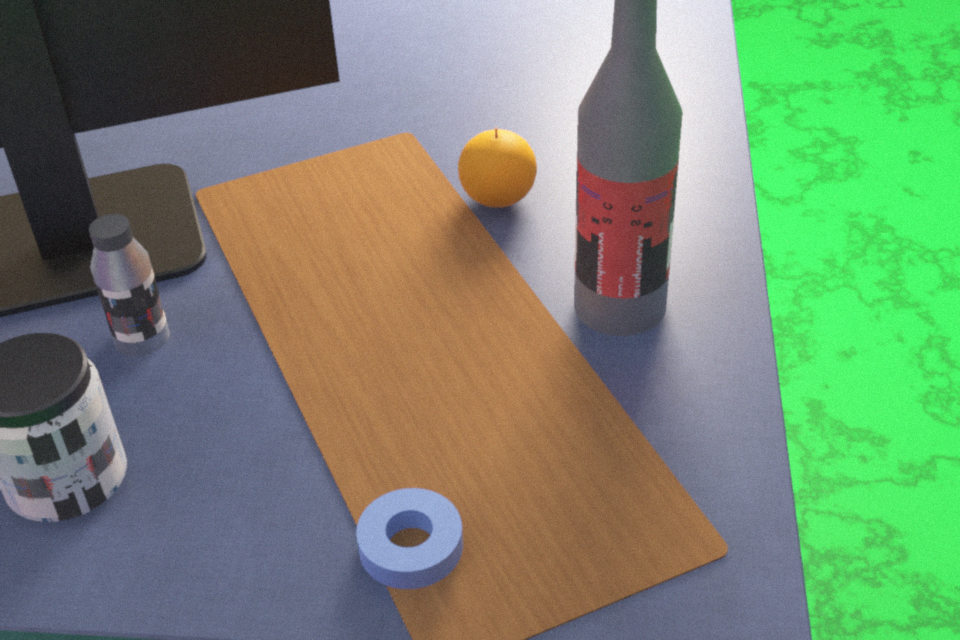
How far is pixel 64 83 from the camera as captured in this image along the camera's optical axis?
3.324ft

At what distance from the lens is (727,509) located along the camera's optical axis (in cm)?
86.2

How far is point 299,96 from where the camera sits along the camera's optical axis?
1287 mm

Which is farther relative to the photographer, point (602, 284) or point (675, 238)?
point (675, 238)

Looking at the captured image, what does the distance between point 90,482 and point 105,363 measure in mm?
159

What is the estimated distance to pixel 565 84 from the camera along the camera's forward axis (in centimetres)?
128.5

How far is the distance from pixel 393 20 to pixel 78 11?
1.589 feet

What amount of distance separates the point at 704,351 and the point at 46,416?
49.1 centimetres

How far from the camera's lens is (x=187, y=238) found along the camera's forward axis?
3.600 ft

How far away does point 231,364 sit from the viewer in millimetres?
989

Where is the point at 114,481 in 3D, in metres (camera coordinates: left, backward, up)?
(0.259, -0.883, -0.115)

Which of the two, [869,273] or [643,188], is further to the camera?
[869,273]

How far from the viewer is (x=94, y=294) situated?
3.459 ft

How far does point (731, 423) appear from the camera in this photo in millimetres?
922

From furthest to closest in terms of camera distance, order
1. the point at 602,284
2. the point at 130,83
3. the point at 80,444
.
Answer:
the point at 130,83, the point at 602,284, the point at 80,444

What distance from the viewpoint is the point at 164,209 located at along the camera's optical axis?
113.1 centimetres

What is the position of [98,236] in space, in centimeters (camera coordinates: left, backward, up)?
(28.6, -93.1, 6.3)

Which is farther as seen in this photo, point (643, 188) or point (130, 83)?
point (130, 83)

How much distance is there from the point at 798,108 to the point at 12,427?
6.290ft

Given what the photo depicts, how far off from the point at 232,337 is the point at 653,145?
1.236 feet

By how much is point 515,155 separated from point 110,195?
379 mm

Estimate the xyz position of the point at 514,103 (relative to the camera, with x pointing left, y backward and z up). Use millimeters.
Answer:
(-35, -1262, 220)

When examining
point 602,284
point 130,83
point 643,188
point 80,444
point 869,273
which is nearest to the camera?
point 80,444
